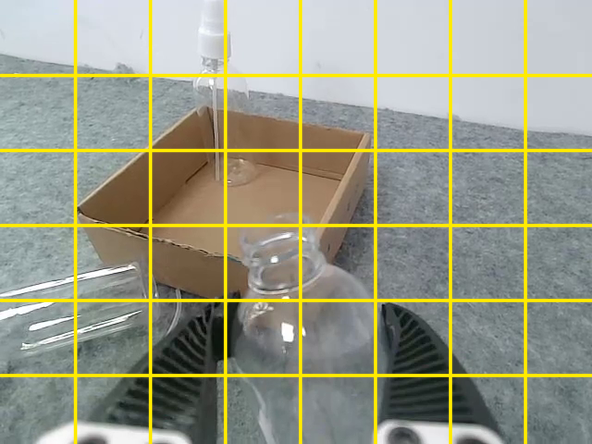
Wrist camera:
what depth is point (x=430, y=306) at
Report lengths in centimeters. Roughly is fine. Around 27 cm.
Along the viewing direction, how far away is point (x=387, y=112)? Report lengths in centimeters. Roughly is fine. Around 47 cm.
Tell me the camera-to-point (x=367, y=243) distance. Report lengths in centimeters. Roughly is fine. Around 32 cm.
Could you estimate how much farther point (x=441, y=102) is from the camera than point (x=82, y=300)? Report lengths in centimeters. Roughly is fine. Around 17 cm.
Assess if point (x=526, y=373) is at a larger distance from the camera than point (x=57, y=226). No.
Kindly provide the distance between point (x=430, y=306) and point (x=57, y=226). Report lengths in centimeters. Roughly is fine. Around 30 cm.
